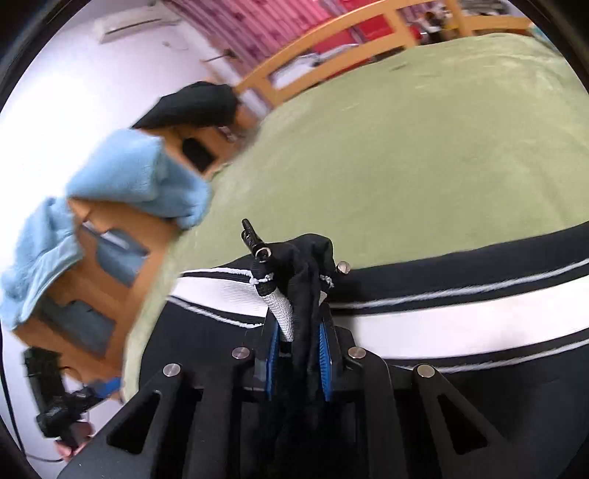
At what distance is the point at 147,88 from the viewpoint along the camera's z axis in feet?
3.983

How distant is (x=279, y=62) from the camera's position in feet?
2.364

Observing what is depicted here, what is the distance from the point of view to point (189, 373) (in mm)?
68

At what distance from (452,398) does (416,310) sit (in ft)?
0.243

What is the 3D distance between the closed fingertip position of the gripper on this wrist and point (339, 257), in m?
0.096

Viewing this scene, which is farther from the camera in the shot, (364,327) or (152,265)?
(152,265)

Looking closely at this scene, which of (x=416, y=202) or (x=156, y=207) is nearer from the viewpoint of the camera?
(x=416, y=202)

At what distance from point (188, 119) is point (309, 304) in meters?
0.849

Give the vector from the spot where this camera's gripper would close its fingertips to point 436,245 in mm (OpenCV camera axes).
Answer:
(105, -41, 25)

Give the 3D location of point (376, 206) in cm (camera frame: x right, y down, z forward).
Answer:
(8.0, -4.6, 22.2)

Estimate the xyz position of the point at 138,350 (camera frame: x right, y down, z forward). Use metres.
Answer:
(-0.363, 0.225, 0.385)

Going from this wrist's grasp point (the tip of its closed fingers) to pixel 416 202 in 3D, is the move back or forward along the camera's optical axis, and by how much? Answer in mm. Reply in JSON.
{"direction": "forward", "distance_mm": 62}

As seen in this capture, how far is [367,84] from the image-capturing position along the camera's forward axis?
500 mm

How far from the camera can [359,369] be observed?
7.2 cm

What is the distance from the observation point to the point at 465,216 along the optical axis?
0.149 metres

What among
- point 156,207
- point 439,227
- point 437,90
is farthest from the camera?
point 156,207

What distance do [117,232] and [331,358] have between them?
75.3 centimetres

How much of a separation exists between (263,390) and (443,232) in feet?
0.550

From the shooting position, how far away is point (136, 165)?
0.468 metres

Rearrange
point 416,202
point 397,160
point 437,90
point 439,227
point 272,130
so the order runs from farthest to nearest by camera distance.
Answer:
point 272,130 → point 437,90 → point 397,160 → point 416,202 → point 439,227

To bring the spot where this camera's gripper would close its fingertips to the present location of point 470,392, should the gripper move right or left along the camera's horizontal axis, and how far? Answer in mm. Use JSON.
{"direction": "right", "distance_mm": 86}

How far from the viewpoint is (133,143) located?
46.9cm

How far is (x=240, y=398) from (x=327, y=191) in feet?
0.899

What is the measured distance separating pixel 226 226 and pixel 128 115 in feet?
5.490

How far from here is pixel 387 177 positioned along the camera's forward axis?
23.9cm

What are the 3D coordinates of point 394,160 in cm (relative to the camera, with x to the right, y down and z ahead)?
(11.7, -11.1, 24.8)

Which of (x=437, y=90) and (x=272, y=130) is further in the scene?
(x=272, y=130)
